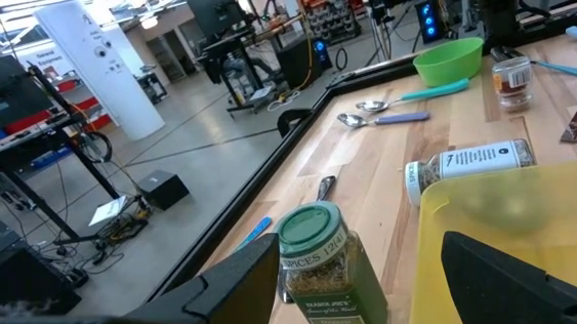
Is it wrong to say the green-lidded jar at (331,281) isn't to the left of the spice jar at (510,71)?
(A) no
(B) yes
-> B
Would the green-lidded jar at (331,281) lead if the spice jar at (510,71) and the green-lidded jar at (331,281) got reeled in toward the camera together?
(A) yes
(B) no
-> A
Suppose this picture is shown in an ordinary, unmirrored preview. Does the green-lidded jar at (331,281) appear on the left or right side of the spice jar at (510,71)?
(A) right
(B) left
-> B
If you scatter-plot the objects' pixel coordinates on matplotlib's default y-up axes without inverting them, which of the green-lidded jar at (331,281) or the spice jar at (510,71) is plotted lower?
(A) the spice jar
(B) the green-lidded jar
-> A
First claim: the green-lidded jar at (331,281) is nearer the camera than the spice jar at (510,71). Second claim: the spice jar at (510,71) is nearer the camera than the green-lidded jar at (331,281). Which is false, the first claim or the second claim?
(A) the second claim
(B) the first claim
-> A
